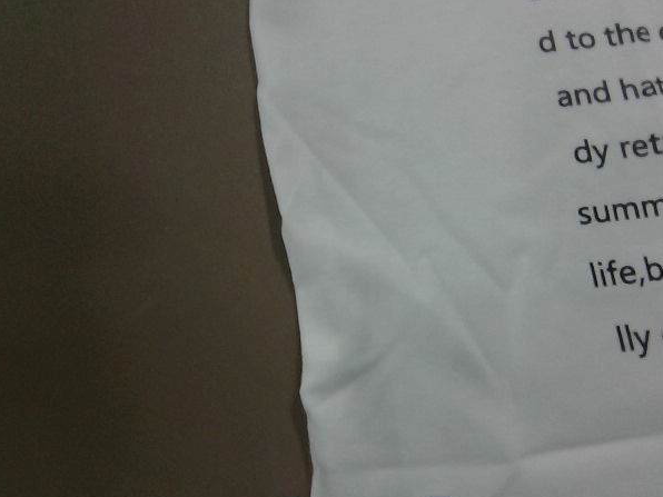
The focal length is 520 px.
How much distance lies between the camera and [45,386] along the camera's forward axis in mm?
168

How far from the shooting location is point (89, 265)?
175 millimetres

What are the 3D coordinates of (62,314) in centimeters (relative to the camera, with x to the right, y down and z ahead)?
(-9.0, 2.2, 17.2)

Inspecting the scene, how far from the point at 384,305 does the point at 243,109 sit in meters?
0.086

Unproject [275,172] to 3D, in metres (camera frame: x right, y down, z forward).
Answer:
(-0.020, -0.027, 0.183)

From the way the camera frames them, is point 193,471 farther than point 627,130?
No

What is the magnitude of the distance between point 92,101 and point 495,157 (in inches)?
5.75

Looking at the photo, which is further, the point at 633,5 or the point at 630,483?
the point at 633,5

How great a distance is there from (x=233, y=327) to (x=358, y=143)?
0.078m

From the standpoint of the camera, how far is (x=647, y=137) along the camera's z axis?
190 millimetres

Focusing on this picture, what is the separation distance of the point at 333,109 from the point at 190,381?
10.7cm

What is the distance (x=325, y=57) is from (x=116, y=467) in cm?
15.8

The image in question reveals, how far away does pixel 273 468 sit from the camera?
0.166 meters

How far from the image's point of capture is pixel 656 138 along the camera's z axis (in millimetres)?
190

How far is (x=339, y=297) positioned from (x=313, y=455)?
0.169ft

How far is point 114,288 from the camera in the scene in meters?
0.174

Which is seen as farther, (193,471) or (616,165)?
(616,165)

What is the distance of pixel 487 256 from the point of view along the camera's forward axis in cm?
18.0

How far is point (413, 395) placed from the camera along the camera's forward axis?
17.0 centimetres

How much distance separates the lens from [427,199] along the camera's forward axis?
183 millimetres

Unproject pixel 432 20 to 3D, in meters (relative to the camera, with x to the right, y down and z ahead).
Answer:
(0.038, -0.086, 0.195)
